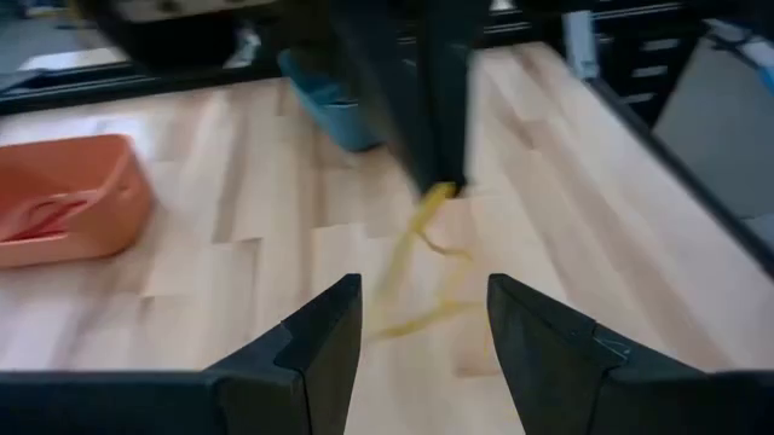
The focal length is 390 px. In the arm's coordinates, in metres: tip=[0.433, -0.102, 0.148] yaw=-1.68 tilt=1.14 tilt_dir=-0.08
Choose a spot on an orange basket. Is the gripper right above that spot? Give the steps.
Orange basket: at (61, 199)
Going straight down, the gripper lands: below the picture
Offset right in the picture ≈ -0.336 m
Offset up in the picture ≈ 0.211 m
Picture right, in the arm's axes = (cos(yaw), sin(yaw)) = (cos(-1.68), sin(-1.68)) = (-0.109, -0.994)
Picture up, in the arm's axes = (-sin(yaw), cos(yaw)) = (0.994, -0.109)
Move = offset right × picture right + offset up × picture up = -0.336 × (-0.109, -0.994) + 0.211 × (0.994, -0.109) = (0.246, 0.311) m
Goal = tip + move = (0.433, -0.102) + (0.246, 0.311) = (0.679, 0.209) m
Length of the move = √(0.246² + 0.311²) = 0.397 m
Lined up (within 0.02 m)? 0.397 ≥ 0.02, so no
